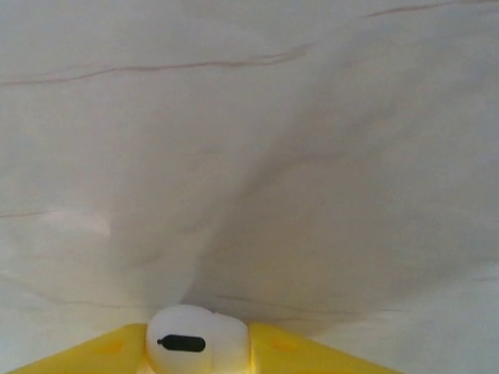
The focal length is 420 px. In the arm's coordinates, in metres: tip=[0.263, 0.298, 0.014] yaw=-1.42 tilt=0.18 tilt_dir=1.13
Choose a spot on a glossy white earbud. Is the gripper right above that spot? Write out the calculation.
Glossy white earbud: at (193, 343)
Going straight down, the gripper lands at: (197, 346)
Offset right in the image ≈ 0.000 m
Offset up in the image ≈ 0.006 m
Image right, in the arm's axes = (cos(yaw), sin(yaw)) = (cos(-1.42), sin(-1.42)) = (0.150, -0.989)
Image up, in the arm's axes = (-sin(yaw), cos(yaw)) = (0.989, 0.150)
Move = offset right * image right + offset up * image up = 0.000 * (0.150, -0.989) + 0.006 * (0.989, 0.150) = (0.006, 0.001) m
Target = tip + move = (0.263, 0.298) + (0.006, 0.001) = (0.269, 0.299) m
Distance to move = sqrt(0.006^2 + 0.001^2) = 0.006 m
Lined up (within 0.02 m)? 0.006 < 0.02, so yes
